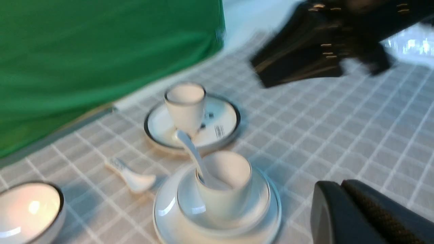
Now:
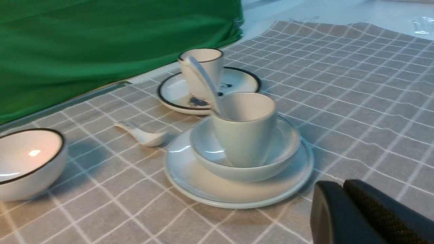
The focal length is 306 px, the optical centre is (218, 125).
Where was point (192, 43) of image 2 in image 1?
[175, 59]
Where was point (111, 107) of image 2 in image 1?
[100, 140]
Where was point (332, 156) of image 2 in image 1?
[297, 201]
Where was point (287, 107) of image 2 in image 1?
[263, 142]
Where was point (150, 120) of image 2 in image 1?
[138, 156]
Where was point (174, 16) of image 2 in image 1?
[156, 38]
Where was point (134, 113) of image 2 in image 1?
[121, 147]
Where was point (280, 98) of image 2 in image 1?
[257, 130]
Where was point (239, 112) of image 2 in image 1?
[219, 170]
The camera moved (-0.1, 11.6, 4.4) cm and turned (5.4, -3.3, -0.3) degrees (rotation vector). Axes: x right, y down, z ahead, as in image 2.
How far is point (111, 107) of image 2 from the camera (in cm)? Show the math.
In image 1: (100, 140)
Lens distortion: small
With the camera's turn undone = (100, 140) rotated by (-5.4, 3.3, 0.3) degrees = (119, 168)
Shift in y = 168 - 107 = 61 px
Pixels from centre = 168 - 125 = 43 px
Depth = (focal length * move down - pixels from centre * move ahead) / shift = (306 * 11.6 - 43 * 4.4) / 61 = (3549.6 - 189.2) / 61 = 3360.4 / 61 = 55.1 cm
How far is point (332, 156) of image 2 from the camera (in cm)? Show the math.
In image 1: (297, 201)
Lens distortion: small
With the camera's turn undone = (297, 201) rotated by (-5.4, 3.3, 0.3) degrees = (318, 235)
Shift in y = 235 - 156 = 79 px
Pixels from centre = 235 - 125 = 110 px
Depth = (focal length * move down - pixels from centre * move ahead) / shift = (306 * 11.6 - 110 * 4.4) / 79 = (3549.6 - 484) / 79 = 3065.6 / 79 = 38.8 cm
